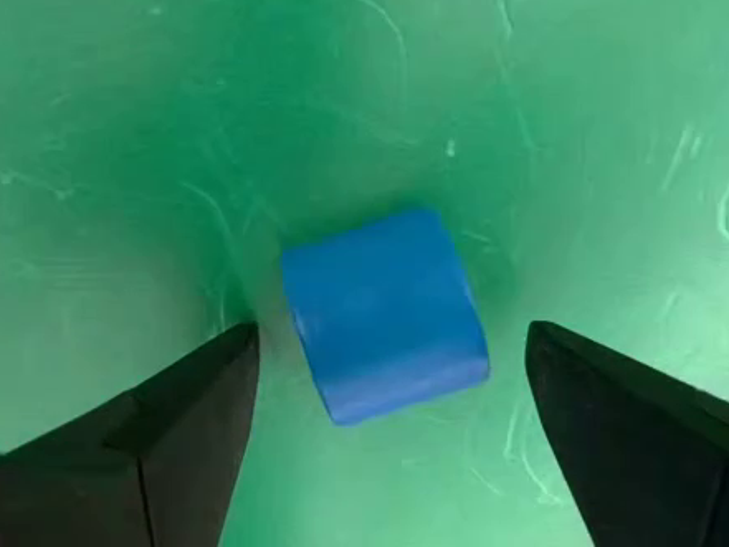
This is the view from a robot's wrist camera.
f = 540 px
- Give your best guess for how wide the blue block at [377, 291] is.
- about 3.0 centimetres
- Can you tell how far the blue block at [377, 291] is from the camera?
- about 9.0 centimetres
